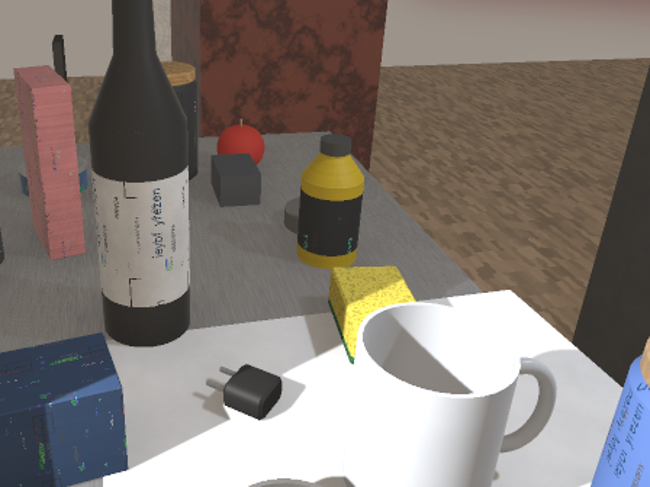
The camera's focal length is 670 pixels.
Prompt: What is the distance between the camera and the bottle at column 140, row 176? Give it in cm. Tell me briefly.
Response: Looks like 48.1 cm.

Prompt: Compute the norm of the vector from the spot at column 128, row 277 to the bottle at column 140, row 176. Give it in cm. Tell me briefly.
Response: My estimate is 8.9 cm.

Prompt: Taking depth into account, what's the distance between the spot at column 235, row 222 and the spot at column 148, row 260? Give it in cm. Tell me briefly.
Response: About 26.3 cm, straight-line.

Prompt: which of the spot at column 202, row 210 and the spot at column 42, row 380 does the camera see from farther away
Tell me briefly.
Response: The spot at column 202, row 210 is further away.

